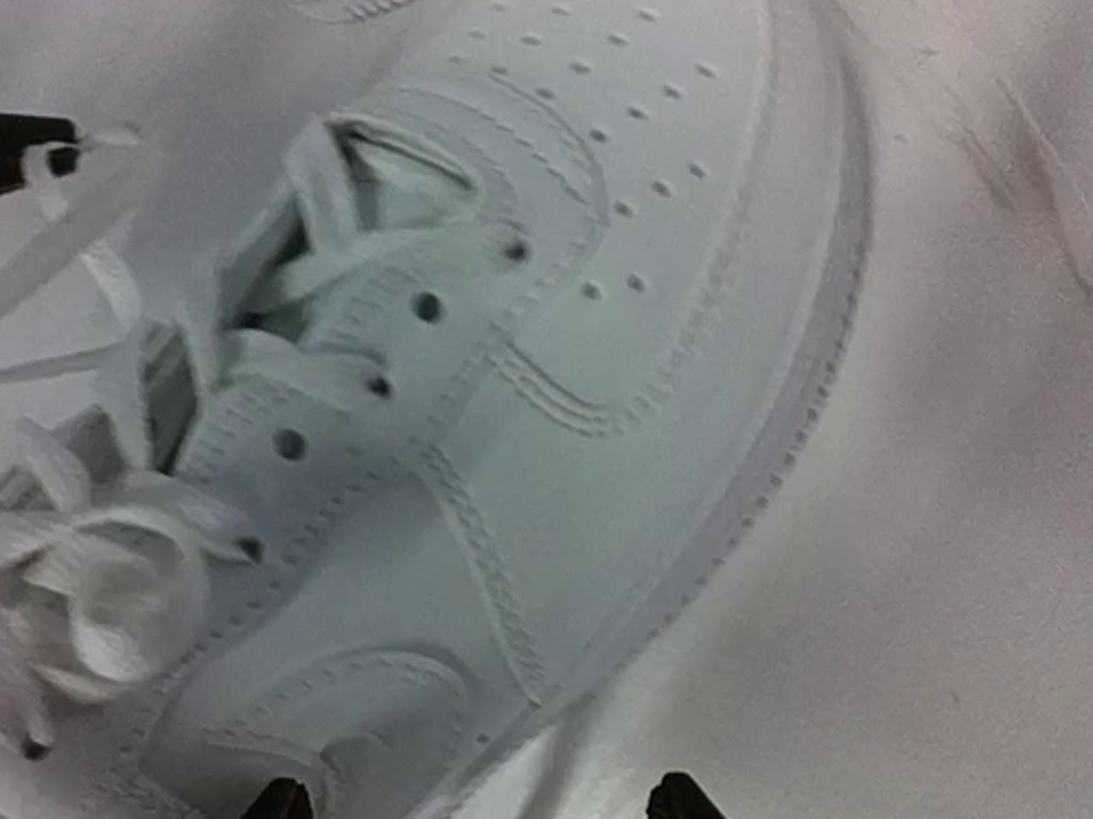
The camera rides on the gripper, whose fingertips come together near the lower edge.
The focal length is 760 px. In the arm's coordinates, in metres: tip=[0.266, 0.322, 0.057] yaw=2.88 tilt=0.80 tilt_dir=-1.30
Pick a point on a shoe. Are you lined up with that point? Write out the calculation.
Shoe: at (465, 417)
Where the gripper would land, going straight down: (628, 726)
Offset right in the picture ≈ -0.003 m
Offset up in the picture ≈ 0.053 m
Picture right, in the arm's axes = (cos(yaw), sin(yaw)) = (cos(2.88), sin(2.88)) = (-0.966, 0.259)
Picture up, in the arm's axes = (-sin(yaw), cos(yaw)) = (-0.259, -0.966)
Move = offset right · picture right + offset up · picture up = -0.003 · (-0.966, 0.259) + 0.053 · (-0.259, -0.966) = (-0.011, -0.052) m
Goal = tip + move = (0.266, 0.322) + (-0.011, -0.052) = (0.255, 0.270) m
Distance to move = √((-0.011)² + (-0.052)²) = 0.053 m
Lined up (within 0.02 m)? 0.053 ≥ 0.02, so no
